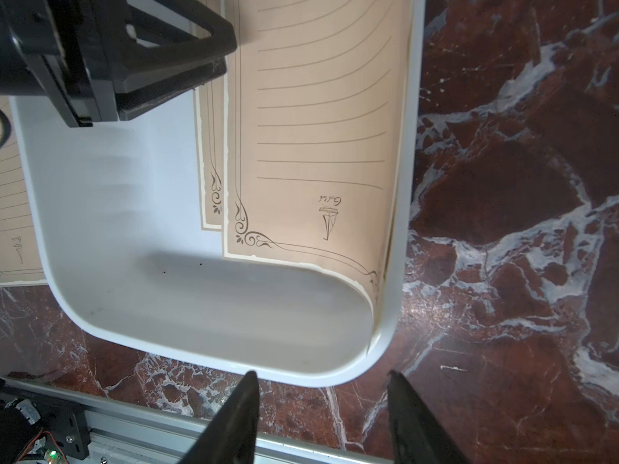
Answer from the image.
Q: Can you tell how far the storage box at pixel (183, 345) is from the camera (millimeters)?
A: around 168 mm
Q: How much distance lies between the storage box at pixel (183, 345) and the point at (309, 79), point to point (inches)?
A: around 7.2 in
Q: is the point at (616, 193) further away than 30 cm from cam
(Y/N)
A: N
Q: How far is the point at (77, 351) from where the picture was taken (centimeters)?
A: around 32.9 cm
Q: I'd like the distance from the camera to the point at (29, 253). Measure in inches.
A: around 12.7 in
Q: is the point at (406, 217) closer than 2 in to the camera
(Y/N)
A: N
